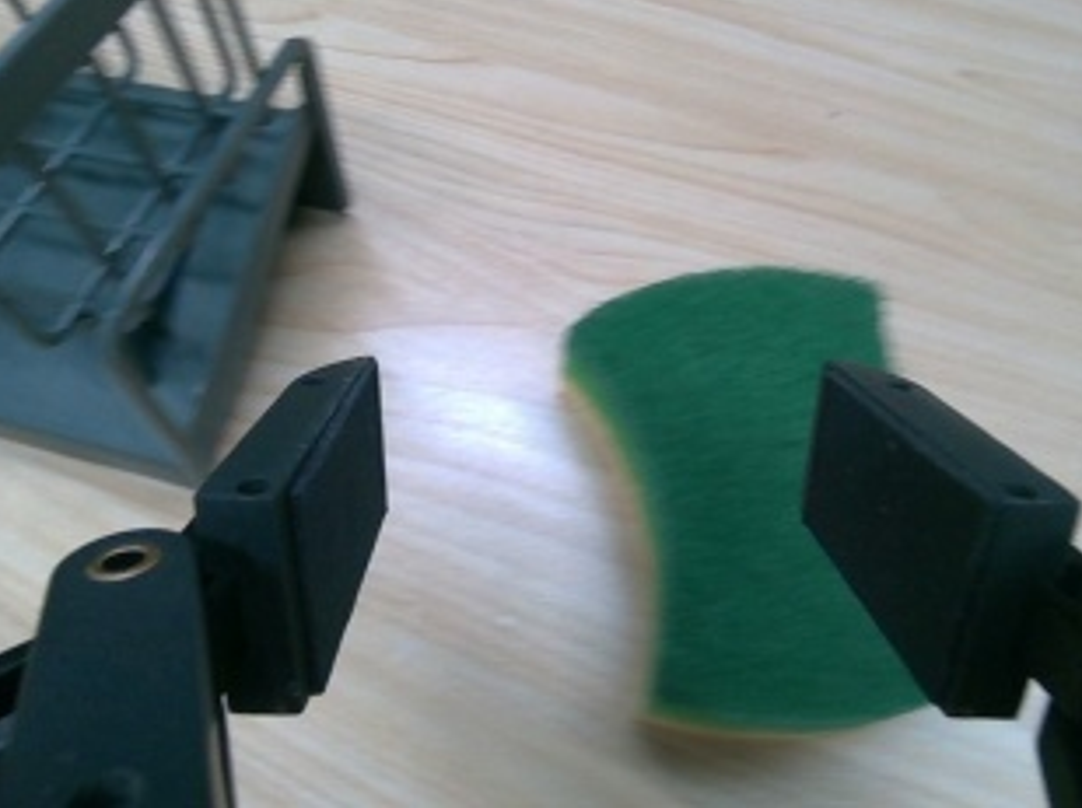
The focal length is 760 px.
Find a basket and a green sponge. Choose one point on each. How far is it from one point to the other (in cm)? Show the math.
Basket: at (54, 183), depth ≈ 12.0 cm
Green sponge: at (698, 355), depth ≈ 16.8 cm
Offset across the image ≈ 11.6 cm
Depth offset = 16.8 - 12.0 = 4.8 cm
Distance = √(offset across the image² + depth offset²) = √(11.6² + 4.8²) = 12.6 cm
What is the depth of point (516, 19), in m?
0.27
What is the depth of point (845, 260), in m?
0.22
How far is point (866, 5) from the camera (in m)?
0.28
